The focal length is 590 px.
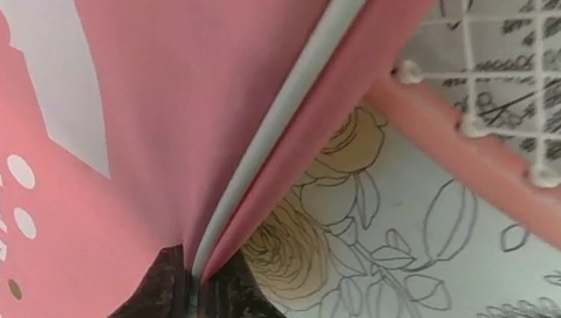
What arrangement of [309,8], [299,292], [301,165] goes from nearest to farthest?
1. [309,8]
2. [301,165]
3. [299,292]

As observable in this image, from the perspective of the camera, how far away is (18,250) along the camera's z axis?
198mm

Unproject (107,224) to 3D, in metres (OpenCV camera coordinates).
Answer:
(-0.048, 0.018, 0.160)

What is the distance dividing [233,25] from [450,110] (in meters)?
0.04

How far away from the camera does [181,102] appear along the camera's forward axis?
0.12 m

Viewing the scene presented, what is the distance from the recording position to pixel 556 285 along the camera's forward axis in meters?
0.10

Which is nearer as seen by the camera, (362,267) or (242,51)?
(242,51)

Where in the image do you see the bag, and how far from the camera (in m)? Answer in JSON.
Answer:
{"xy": [151, 15], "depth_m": 0.117}

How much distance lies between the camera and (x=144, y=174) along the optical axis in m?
0.14

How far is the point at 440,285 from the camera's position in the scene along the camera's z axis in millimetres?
118

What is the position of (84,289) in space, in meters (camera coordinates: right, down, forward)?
(-0.063, 0.042, 0.182)

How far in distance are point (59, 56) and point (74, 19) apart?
0.01 metres

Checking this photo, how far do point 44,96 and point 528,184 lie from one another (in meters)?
0.12

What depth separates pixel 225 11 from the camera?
0.11m

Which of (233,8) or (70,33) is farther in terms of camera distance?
(70,33)

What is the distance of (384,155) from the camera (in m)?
0.11

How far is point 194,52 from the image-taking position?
11.4cm

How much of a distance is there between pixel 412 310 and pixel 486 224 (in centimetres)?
2.9
